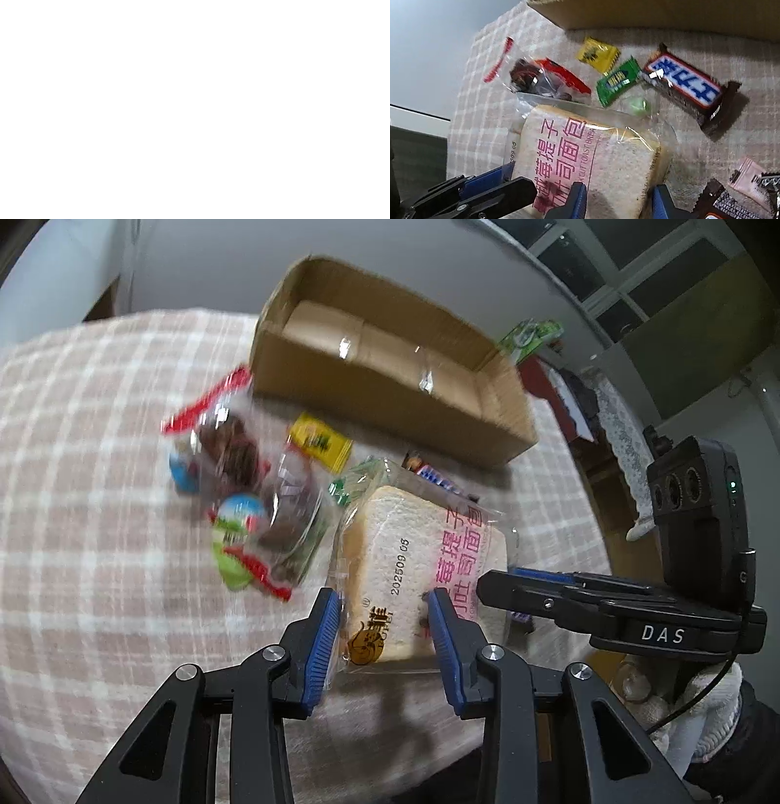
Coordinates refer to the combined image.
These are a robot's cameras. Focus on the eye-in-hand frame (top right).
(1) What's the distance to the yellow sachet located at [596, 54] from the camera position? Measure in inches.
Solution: 8.4 in
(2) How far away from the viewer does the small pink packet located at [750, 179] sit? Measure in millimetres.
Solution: 130 mm
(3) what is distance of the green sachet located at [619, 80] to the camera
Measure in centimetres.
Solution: 19.7 cm
